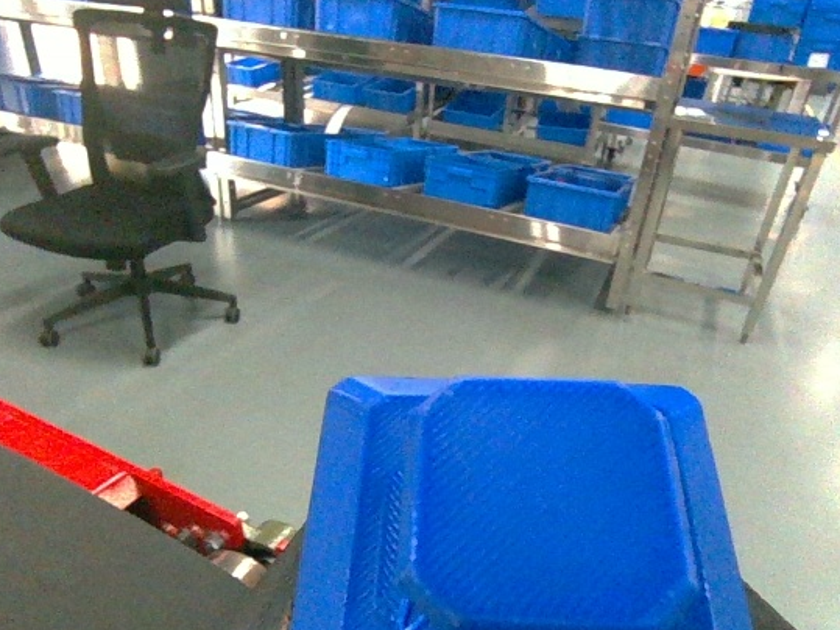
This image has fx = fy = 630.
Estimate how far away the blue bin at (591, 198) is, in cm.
244.4
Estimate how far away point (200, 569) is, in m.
0.412
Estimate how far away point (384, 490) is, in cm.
6.8
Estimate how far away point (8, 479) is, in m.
0.460
